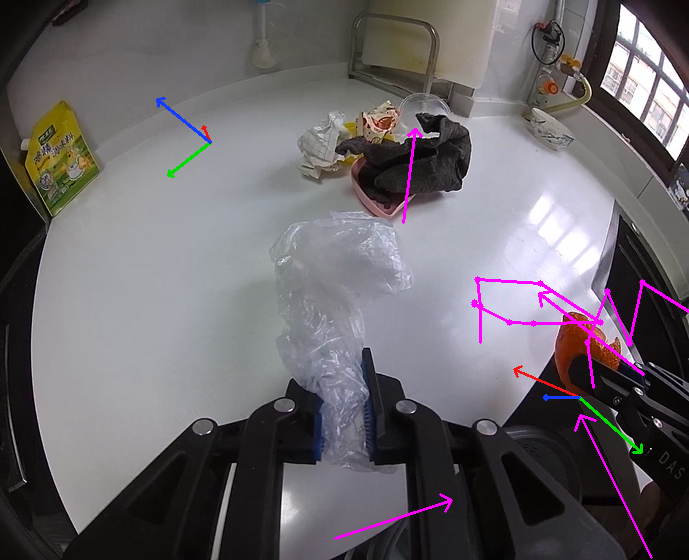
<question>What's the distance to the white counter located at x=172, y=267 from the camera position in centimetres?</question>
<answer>18.4 centimeters</answer>
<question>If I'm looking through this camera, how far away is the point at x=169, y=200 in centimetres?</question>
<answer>22.4 centimeters</answer>
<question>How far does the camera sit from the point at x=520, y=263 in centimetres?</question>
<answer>20.7 centimeters</answer>
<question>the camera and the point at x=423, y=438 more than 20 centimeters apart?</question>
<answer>Nope</answer>
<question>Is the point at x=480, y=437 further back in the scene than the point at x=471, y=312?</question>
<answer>Nope</answer>
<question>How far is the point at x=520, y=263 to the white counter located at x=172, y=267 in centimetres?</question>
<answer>30.7 centimeters</answer>
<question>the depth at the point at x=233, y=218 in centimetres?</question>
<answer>21.2 centimeters</answer>
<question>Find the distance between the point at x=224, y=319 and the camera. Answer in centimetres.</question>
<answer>16.6 centimeters</answer>
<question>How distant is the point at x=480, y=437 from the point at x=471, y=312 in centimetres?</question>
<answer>13.3 centimeters</answer>
